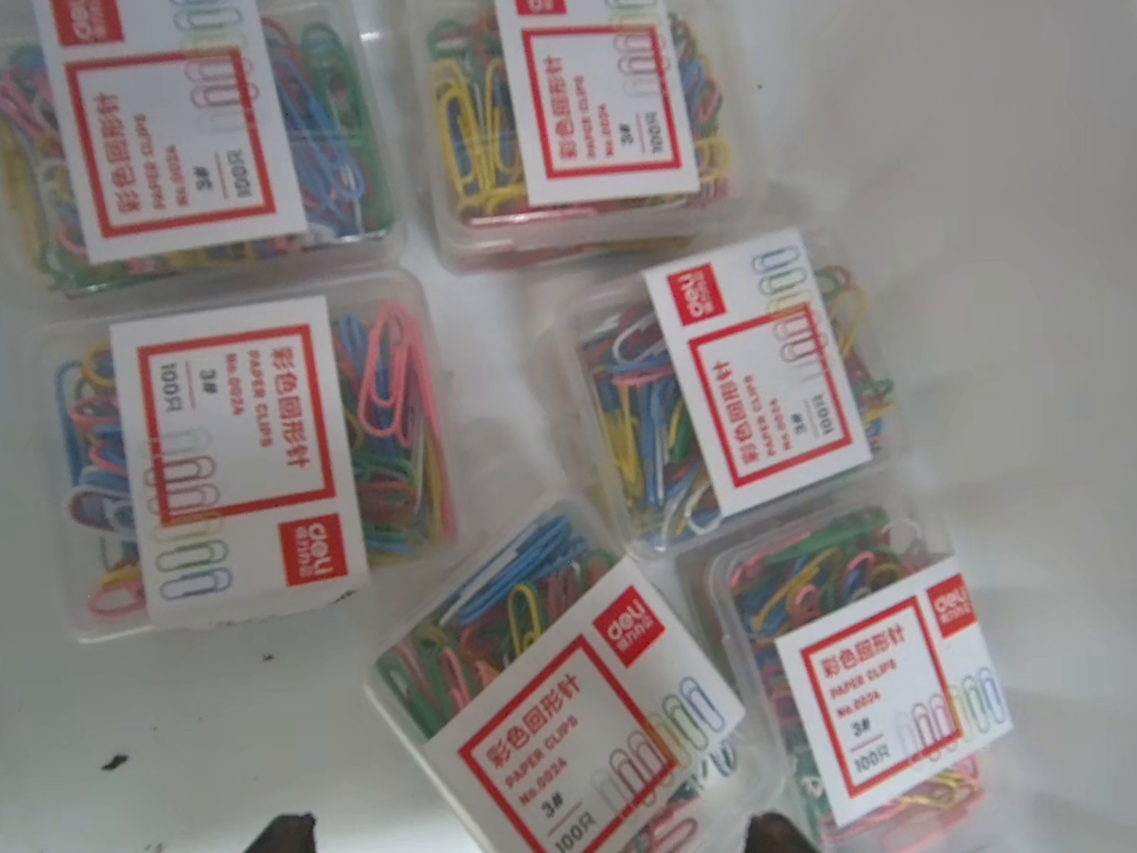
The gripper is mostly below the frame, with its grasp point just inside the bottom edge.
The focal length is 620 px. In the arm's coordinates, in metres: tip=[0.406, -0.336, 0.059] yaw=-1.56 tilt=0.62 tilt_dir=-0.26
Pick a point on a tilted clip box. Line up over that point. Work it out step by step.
Tilted clip box: at (567, 744)
Where the gripper would land: (517, 832)
Gap right in the image ≈ 0.008 m
Gap up in the image ≈ 0.013 m
Image right, in the arm's axes = (cos(yaw), sin(yaw)) = (cos(-1.56), sin(-1.56)) = (0.011, -1.000)
Image up, in the arm's axes = (-sin(yaw), cos(yaw)) = (1.000, 0.011)
Move = gap right · image right + gap up · image up = 0.008 · (0.011, -1.000) + 0.013 · (1.000, 0.011) = (0.013, -0.008) m
Target = tip + move = (0.406, -0.336) + (0.013, -0.008) = (0.419, -0.344) m
Length of the move = √(0.013² + (-0.008)²) = 0.015 m
Lined up before moving (within 0.02 m)? 0.015 < 0.02, so yes
